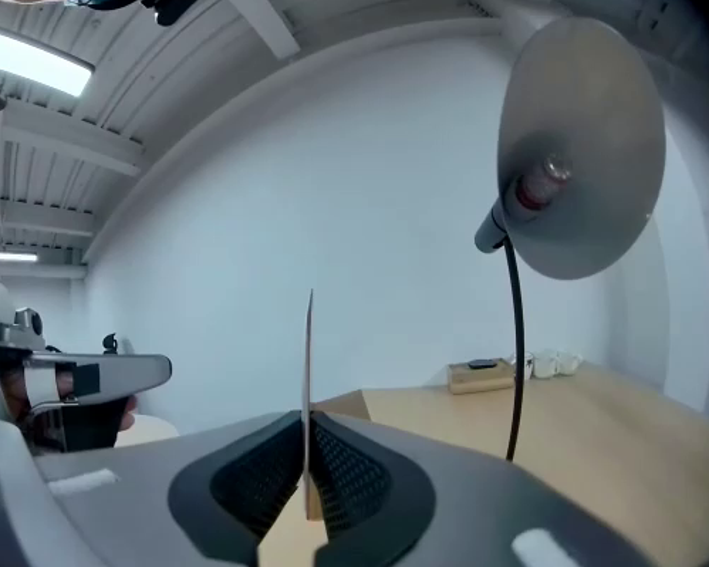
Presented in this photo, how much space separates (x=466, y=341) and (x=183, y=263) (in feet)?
5.638

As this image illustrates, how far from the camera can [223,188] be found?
1147mm

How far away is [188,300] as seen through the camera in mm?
1175

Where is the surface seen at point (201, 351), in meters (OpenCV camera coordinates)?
(-0.999, 0.441, 1.133)

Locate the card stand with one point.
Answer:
(307, 391)

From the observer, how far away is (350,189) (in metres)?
0.974

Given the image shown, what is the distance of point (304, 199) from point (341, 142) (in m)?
0.347

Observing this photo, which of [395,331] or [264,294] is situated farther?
[264,294]

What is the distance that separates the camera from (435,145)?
0.902 meters

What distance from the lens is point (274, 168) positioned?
1.068m

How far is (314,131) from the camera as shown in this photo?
3.377ft

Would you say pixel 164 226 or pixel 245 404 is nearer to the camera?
pixel 245 404

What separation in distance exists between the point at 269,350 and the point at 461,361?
0.909 m

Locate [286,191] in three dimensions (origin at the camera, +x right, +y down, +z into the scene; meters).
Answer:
(-0.340, -0.490, 1.045)

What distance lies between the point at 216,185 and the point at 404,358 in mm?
1487

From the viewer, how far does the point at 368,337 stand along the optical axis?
0.918 metres

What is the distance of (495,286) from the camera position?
82.3 cm

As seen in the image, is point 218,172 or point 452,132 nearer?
point 452,132
